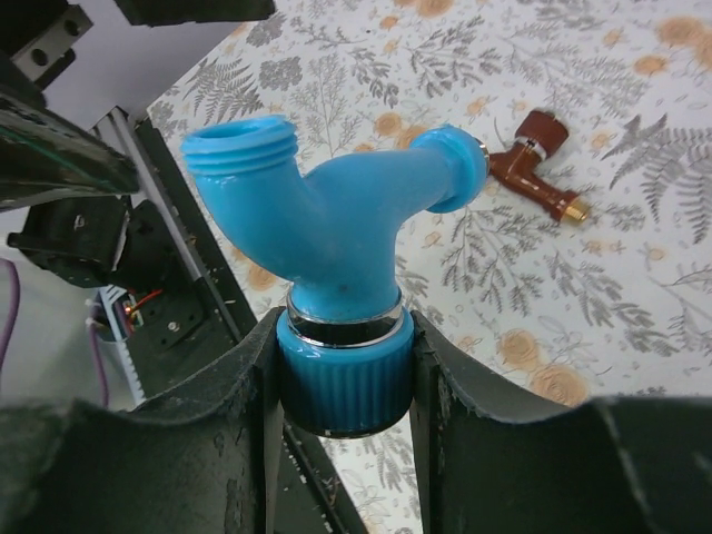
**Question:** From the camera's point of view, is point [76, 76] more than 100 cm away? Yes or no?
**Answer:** No

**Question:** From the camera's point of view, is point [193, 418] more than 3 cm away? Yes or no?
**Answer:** Yes

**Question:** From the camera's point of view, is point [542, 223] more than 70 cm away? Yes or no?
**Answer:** No

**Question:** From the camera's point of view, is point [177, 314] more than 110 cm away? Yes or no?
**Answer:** No

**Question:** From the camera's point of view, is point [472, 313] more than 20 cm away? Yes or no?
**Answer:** Yes

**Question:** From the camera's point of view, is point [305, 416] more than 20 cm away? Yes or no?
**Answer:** No

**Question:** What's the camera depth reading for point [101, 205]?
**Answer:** 39.1 cm

